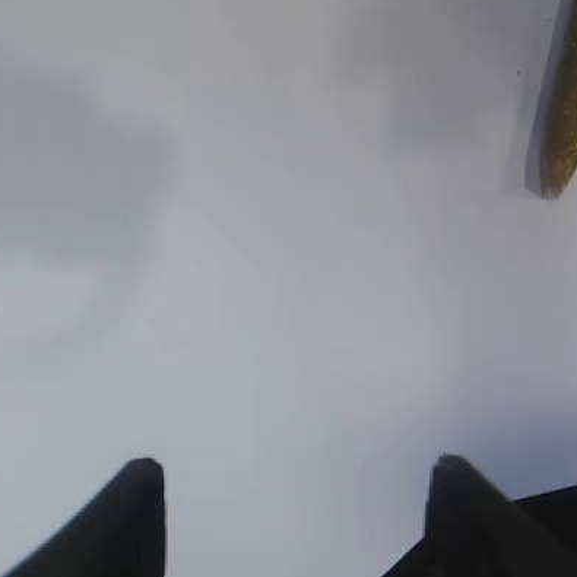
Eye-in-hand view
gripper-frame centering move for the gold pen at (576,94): 0.102m to the right, 0.054m up
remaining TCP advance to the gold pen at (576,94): 0.171m
